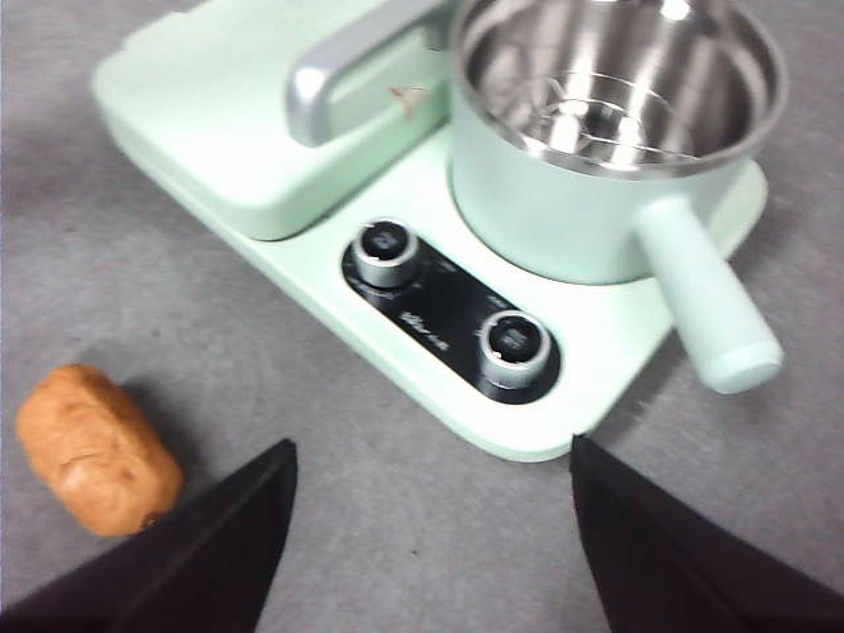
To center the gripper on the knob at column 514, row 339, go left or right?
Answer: Right.
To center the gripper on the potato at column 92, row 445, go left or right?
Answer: Left.
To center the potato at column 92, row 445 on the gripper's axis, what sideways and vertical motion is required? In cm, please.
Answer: 16.1 centimeters to the left; 8.7 centimeters down.
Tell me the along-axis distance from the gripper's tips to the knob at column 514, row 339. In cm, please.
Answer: Approximately 15.5 centimeters.
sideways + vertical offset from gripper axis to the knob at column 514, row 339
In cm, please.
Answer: 3.9 centimeters to the right; 4.1 centimeters down.
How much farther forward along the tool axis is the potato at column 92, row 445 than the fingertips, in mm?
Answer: Approximately 137 millimeters.
